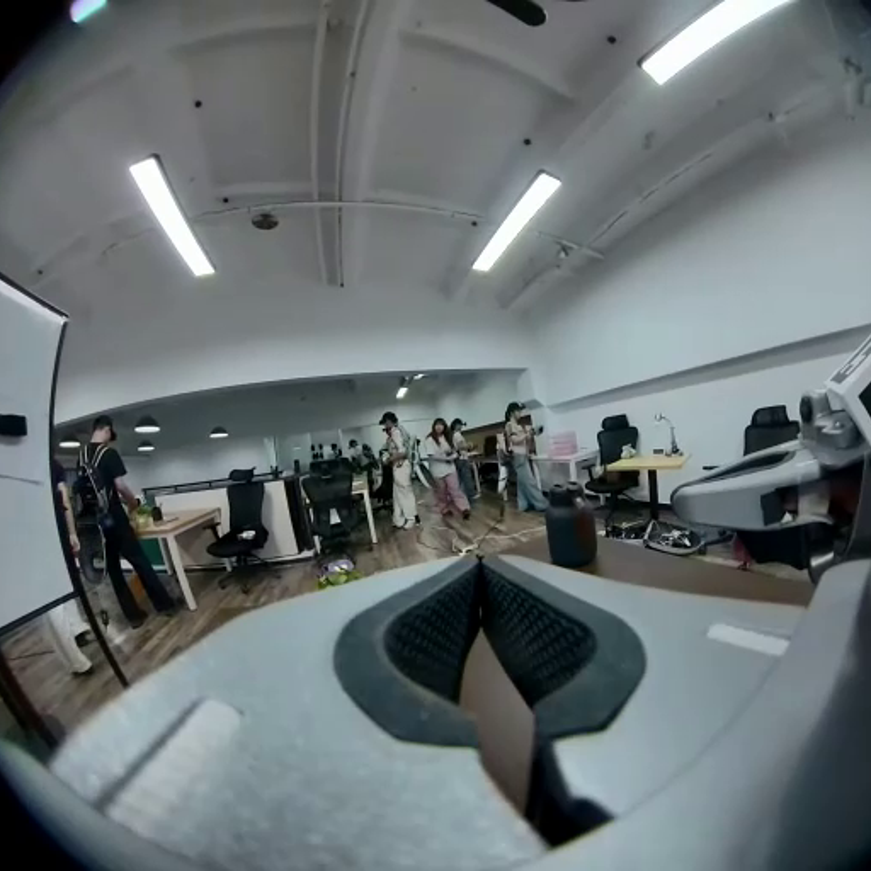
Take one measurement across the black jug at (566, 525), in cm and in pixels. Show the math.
Actual size ≈ 12.6 cm
Edge pixels: (546, 525), (594, 525)
Size in the image = 594 − 546 = 48 px
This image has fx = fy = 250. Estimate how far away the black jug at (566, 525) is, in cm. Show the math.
Distance from the camera = focal length × actual size / size in the image = 250 × 12.6 / 48 = 65.6 cm
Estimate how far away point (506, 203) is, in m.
2.043
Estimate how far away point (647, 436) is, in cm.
261.6
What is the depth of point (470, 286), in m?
3.393
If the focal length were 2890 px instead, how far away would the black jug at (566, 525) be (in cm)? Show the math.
Distance from the camera = focal length × actual size / size in the image = 2890 × 12.6 / 48 = 758.6 cm
